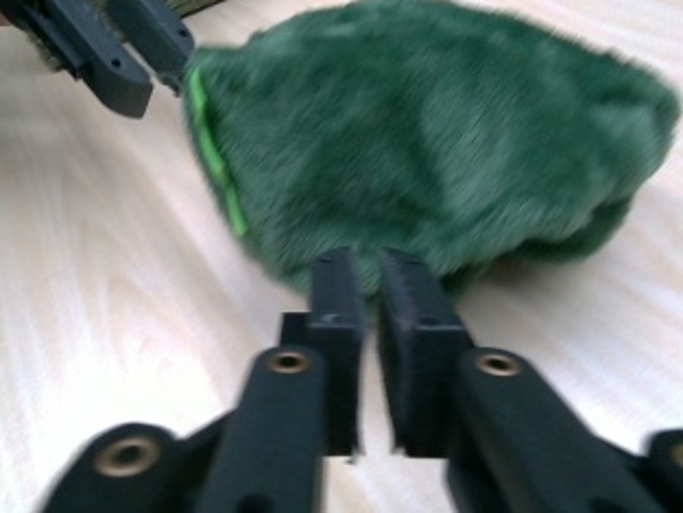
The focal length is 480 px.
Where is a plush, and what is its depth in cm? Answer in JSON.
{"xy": [413, 125], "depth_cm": 15.0}
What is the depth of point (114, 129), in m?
0.271
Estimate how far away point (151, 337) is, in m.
0.187
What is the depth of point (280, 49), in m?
0.148
